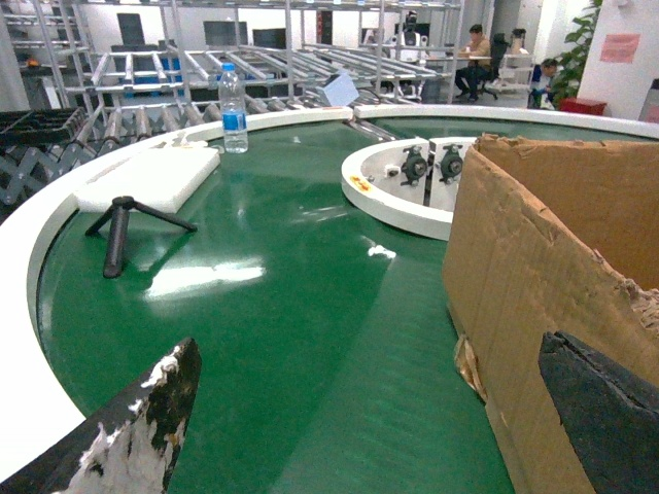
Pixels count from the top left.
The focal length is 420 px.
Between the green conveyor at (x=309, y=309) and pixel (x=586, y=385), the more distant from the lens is the green conveyor at (x=309, y=309).
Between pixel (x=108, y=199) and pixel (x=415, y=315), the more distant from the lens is pixel (x=108, y=199).
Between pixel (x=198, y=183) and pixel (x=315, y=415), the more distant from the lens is pixel (x=198, y=183).
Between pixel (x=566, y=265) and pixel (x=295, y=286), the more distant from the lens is pixel (x=295, y=286).
